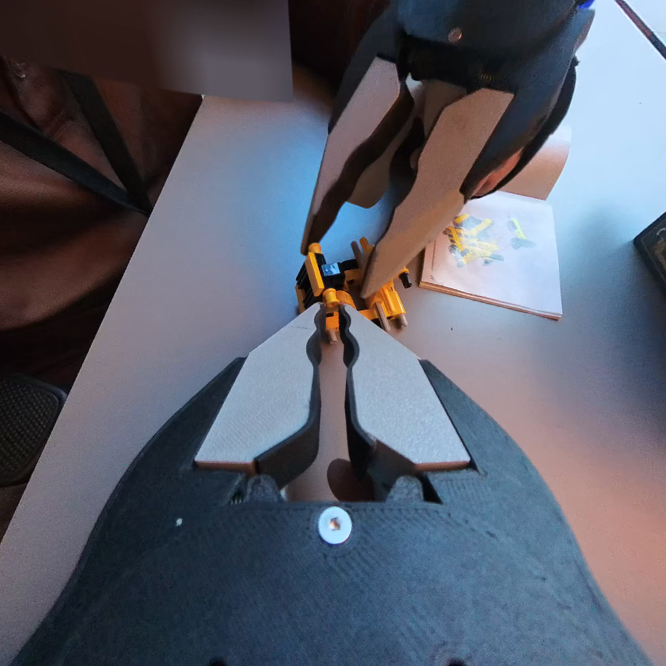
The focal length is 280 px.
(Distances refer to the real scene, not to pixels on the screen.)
Between the point at (373,213) and the point at (524,51), the distance is 5.0 inches.
Of the point at (373,213) and the point at (524,51), nearest the camera position is the point at (524,51).
The distance between the lens and the point at (269,363) is 3.7 inches.
The scene depth at the point at (259,176) is 9.3 inches.
From where the picture was taken, the point at (0,70) is about 6.2 inches away.
